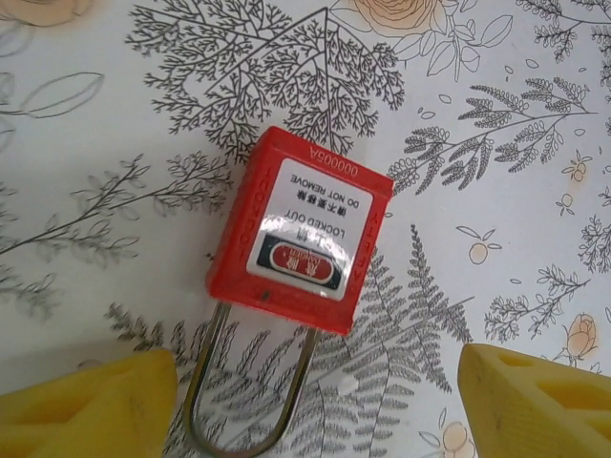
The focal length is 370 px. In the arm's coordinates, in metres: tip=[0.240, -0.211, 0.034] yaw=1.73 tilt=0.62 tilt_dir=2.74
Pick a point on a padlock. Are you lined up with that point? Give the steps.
Padlock: pixel (296, 250)
Spot straight below the gripper: (291, 346)
Gap right in the image ≈ -0.004 m
Gap up in the image ≈ 0.029 m
Image right, in the arm's axes = (cos(yaw), sin(yaw)) = (cos(1.73), sin(1.73)) = (-0.159, 0.987)
Image up, in the arm's axes = (-sin(yaw), cos(yaw)) = (-0.987, -0.159)
Move = gap right · image right + gap up · image up = -0.004 · (-0.159, 0.987) + 0.029 · (-0.987, -0.159) = (-0.028, -0.009) m
New position = tip + move = (0.240, -0.211) + (-0.028, -0.009) = (0.212, -0.220) m
Length of the move = √((-0.028)² + (-0.009)²) = 0.029 m
Lined up (within 0.02 m)? 0.029 ≥ 0.02, so no
